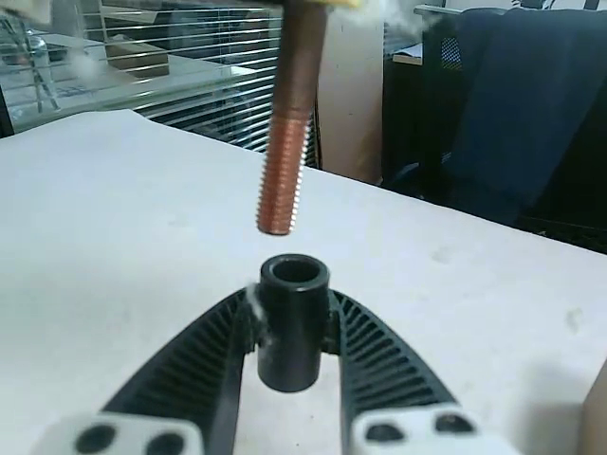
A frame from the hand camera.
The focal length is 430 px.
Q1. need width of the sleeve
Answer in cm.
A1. 2.2

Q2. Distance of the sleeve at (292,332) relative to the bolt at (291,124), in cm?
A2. 5.9

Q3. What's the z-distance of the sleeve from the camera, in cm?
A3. 12.0

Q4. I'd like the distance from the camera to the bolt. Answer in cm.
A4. 9.0

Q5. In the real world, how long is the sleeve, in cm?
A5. 4.2

